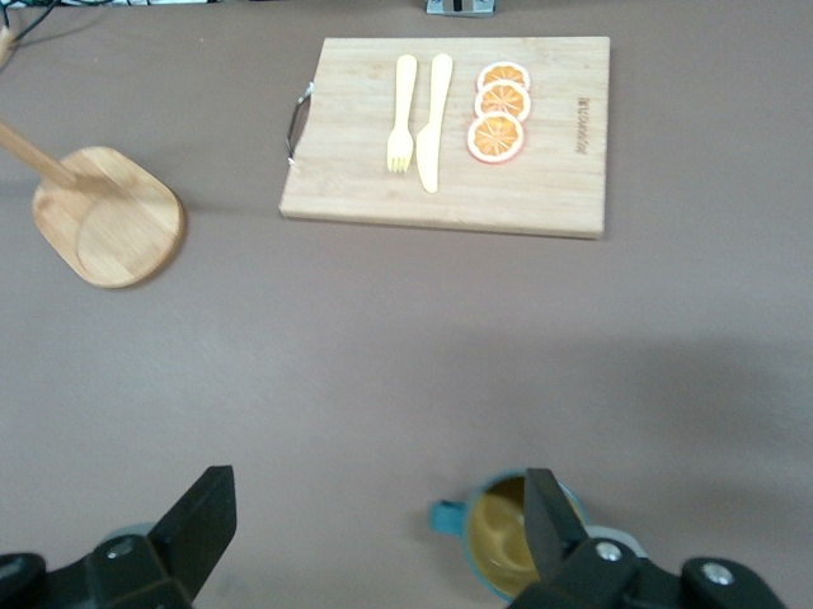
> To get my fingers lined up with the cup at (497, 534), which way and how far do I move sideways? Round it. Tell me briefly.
From here, 7 centimeters to the right.
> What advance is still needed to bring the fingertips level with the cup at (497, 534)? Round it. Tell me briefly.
Close to 19 centimeters.
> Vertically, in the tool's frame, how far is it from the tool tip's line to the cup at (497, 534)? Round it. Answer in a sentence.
Nudge it 12 centimeters down.
